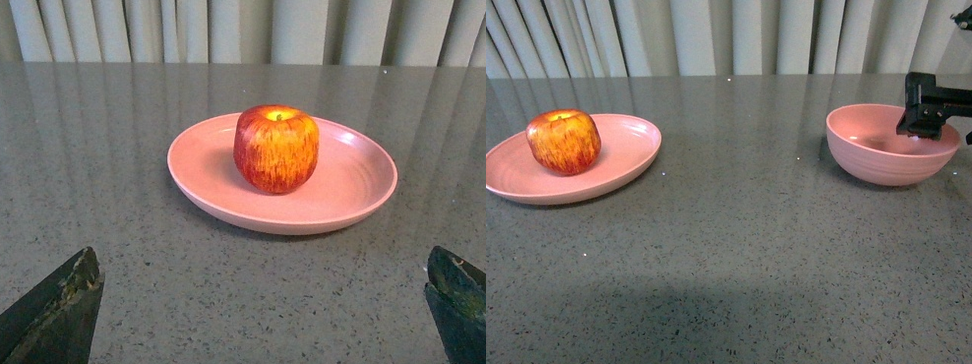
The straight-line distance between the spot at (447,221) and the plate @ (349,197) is 78 mm.
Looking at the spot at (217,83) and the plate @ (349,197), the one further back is the spot at (217,83).
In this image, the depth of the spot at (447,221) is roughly 326 mm.
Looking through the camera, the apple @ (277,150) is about 298 mm away.
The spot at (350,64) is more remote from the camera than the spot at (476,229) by 420 mm.
